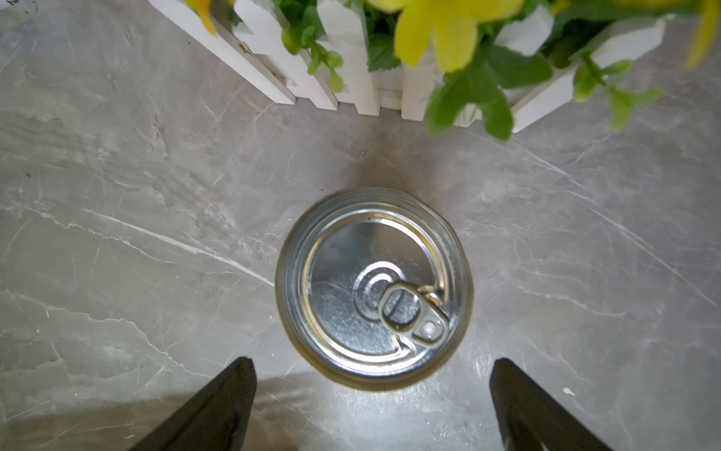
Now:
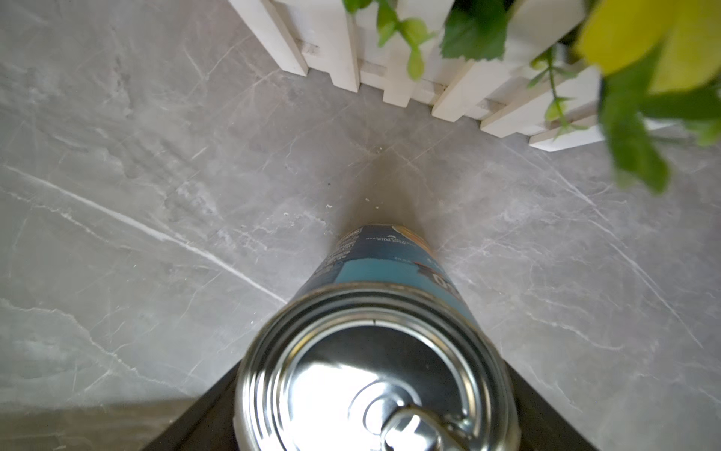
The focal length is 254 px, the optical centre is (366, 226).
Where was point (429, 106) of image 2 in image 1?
[398, 111]
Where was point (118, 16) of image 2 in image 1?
[154, 85]
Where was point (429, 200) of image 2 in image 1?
[410, 191]
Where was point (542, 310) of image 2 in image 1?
[533, 282]
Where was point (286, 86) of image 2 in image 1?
[280, 115]
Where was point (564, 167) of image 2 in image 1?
[532, 144]
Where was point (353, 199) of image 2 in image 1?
hidden
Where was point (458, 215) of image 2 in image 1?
[438, 201]
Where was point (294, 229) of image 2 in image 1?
hidden
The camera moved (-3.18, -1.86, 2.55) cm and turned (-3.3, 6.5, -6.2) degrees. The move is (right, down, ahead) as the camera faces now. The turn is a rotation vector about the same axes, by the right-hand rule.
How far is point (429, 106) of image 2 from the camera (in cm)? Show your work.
Match in image 1: (398, 111)
Lens distortion: small, but non-square pixels can throw off triangulation
Depth ≈ 18.5 cm
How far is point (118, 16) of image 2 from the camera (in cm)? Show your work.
Match in image 1: (154, 85)
Lens distortion: small, but non-square pixels can throw off triangulation
Depth ≈ 17.7 cm
